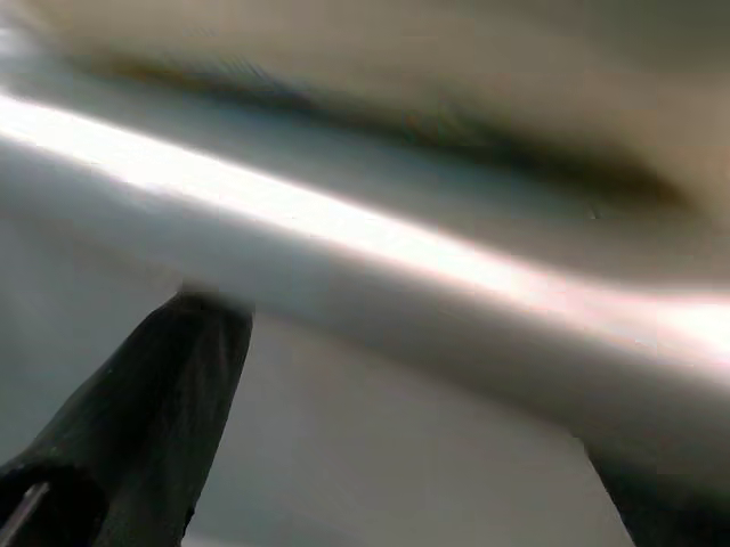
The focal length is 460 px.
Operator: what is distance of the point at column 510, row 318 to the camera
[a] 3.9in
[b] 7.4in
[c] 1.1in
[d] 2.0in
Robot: [a] 3.9in
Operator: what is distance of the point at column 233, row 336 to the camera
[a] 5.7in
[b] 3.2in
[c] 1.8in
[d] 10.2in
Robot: [b] 3.2in
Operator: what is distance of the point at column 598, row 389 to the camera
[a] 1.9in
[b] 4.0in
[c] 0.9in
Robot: [b] 4.0in
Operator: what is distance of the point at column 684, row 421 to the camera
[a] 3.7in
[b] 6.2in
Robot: [a] 3.7in
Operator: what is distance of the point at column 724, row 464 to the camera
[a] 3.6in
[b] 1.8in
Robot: [a] 3.6in
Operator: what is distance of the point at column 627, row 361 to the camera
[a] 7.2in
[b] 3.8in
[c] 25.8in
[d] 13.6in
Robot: [b] 3.8in
